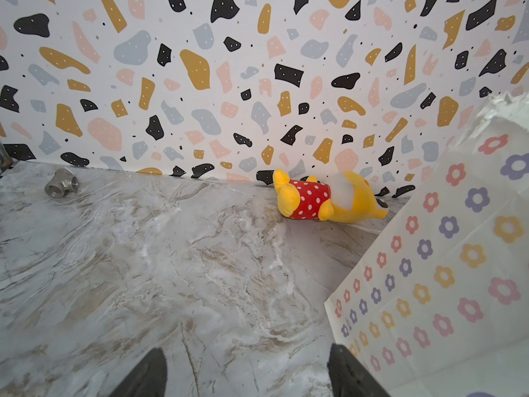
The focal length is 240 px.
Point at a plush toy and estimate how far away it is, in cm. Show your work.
Pixel: (305, 201)
Edges: (277, 195), (375, 198)
Apparent size = sqrt((375 - 277)^2 + (198 - 195)^2) = 98 px
Physical size: about 17.3 cm
Distance from the camera = focal length * physical size / apparent size = 240 * 17.3 / 98 = 42.4 cm
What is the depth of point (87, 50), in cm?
37.9
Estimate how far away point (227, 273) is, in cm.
35.2
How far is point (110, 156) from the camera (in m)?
0.490
